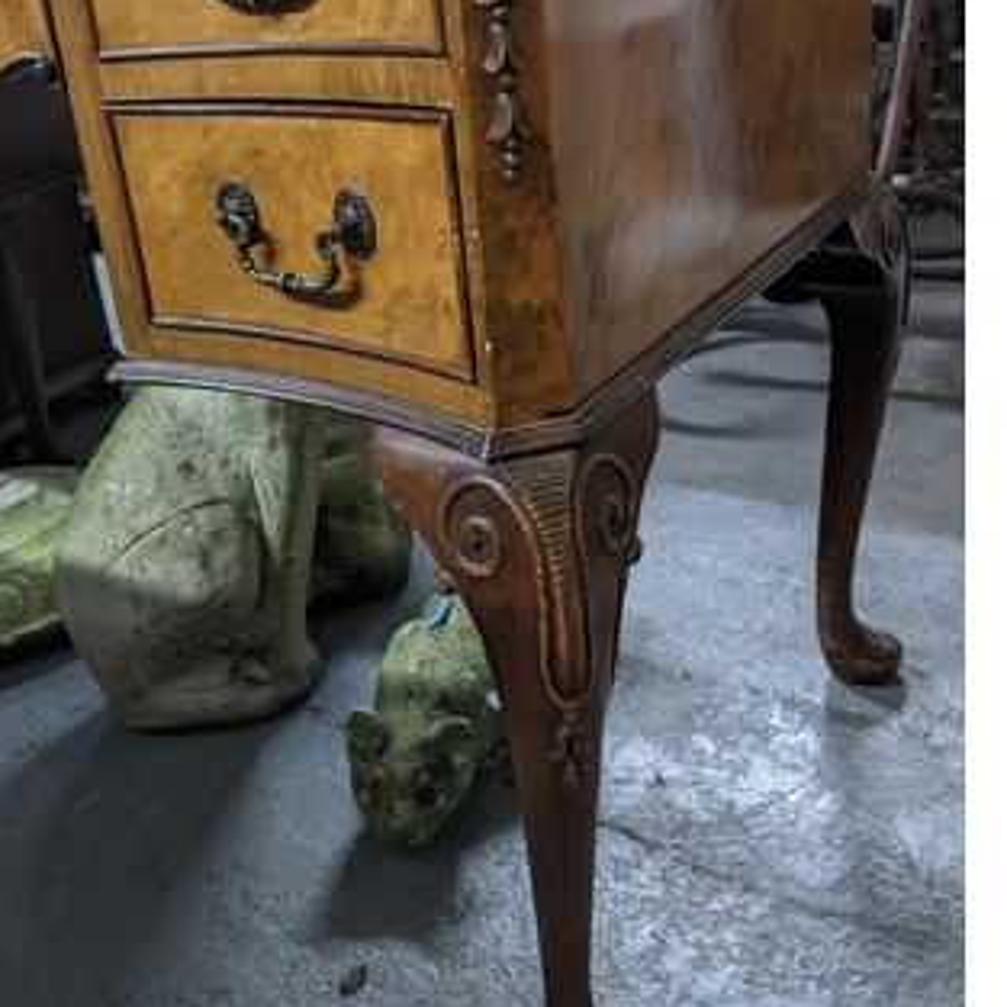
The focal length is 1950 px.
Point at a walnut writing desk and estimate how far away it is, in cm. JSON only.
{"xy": [429, 110], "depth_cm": 96.3}
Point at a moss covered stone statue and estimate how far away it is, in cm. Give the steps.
Pixel: (220, 551)
Endpoints: (104, 693), (329, 413)
Apparent size = √((329 − 104)² + (693 − 413)²) = 359 px
True size ≈ 29.5 cm
Depth = focal length × true size / apparent size = 1950 × 29.5 / 359 = 160.2 cm
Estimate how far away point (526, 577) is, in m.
1.029
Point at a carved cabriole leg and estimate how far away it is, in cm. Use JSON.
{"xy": [548, 693], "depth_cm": 105.2}
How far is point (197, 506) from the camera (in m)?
1.573
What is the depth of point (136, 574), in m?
1.548
